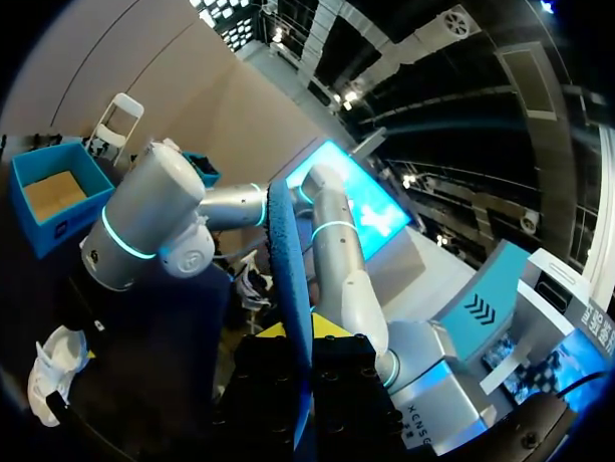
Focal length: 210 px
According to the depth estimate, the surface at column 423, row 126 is 522 cm from the camera.
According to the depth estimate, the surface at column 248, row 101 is 199 cm from the camera.
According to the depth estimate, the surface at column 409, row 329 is 45 cm from the camera.
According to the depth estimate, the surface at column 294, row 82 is 721 cm from the camera.
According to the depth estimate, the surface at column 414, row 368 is 36 cm from the camera.
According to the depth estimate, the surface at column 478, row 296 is 151 cm from the camera.
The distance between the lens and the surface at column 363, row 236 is 174 cm.
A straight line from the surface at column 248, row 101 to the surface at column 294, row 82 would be 700 cm long.
